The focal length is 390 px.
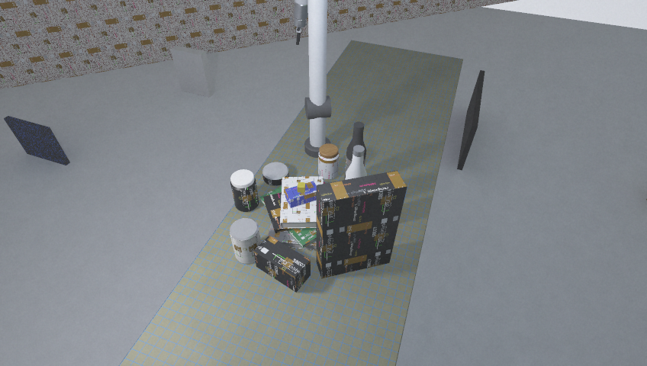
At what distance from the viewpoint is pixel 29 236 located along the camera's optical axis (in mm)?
2155

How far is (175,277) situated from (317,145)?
1.146m

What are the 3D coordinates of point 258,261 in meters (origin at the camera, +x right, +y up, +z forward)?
(-0.169, -0.203, 1.015)

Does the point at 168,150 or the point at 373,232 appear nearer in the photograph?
the point at 373,232

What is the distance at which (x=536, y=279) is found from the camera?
2010 mm

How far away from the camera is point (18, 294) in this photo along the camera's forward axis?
190.4 centimetres

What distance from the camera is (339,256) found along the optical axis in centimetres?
97.3

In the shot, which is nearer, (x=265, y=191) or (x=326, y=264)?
(x=326, y=264)

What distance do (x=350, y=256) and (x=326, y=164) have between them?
13.98 inches

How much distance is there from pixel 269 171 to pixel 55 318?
138.4cm

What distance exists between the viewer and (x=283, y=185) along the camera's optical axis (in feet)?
3.805

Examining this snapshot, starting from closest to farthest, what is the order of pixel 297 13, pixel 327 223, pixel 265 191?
pixel 327 223, pixel 265 191, pixel 297 13

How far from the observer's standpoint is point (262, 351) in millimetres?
886

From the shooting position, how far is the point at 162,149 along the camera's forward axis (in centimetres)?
270.9

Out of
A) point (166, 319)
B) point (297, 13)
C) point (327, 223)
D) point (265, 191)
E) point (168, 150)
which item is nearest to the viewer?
point (327, 223)

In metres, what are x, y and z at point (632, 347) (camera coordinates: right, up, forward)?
(1.396, -0.742, 1.765)

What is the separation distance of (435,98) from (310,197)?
848mm

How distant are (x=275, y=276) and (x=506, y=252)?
159.0cm

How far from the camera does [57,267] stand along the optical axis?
79.47 inches

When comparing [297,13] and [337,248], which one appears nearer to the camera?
[337,248]

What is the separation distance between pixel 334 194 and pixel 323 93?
489 mm

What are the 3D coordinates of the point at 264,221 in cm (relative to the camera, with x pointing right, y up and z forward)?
(-17.5, -11.4, 115.8)

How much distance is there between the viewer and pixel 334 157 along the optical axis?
48.32 inches
